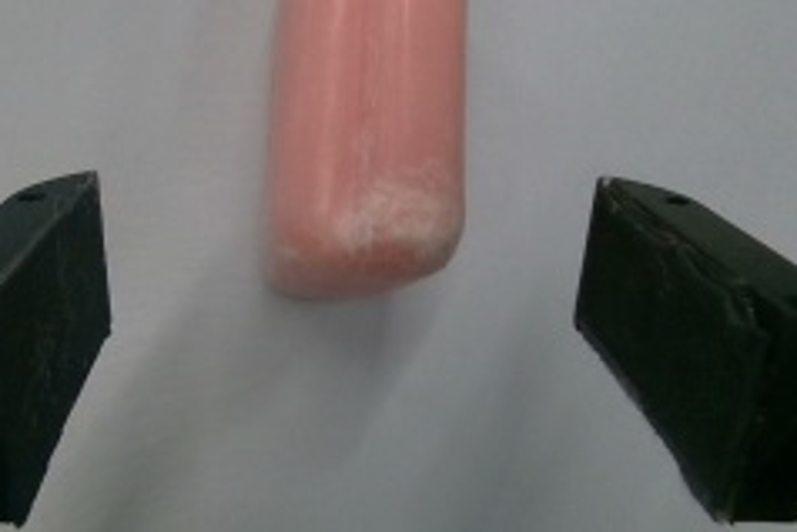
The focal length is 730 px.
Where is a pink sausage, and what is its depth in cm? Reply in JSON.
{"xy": [370, 65], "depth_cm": 11.0}
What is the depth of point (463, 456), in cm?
15.5
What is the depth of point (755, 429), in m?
0.075
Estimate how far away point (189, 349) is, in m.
0.154
